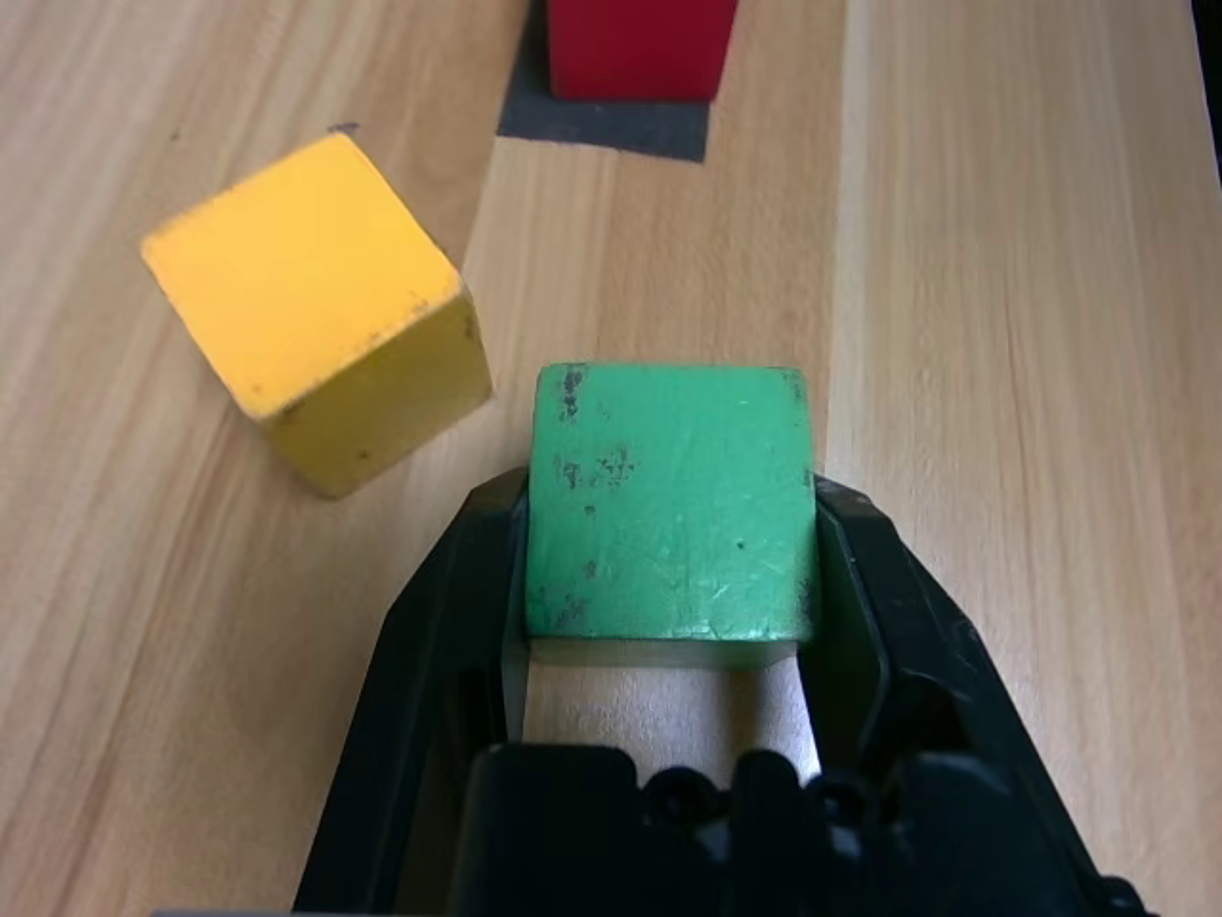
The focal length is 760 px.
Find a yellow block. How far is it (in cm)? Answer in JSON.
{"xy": [329, 314], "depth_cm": 11.2}
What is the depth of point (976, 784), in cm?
6.3
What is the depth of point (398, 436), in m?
0.138
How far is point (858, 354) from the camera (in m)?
0.157
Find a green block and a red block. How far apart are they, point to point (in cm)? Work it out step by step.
Green block: pixel (673, 554), depth ≈ 9.8 cm
Red block: pixel (613, 48), depth ≈ 16.6 cm
Gap in the image plane ≈ 10.3 cm
Depth gap = 16.6 - 9.8 = 6.8 cm
Straight-line distance = √(gap in the image plane² + depth gap²) = √(10.3² + 6.8²) = 12.3 cm
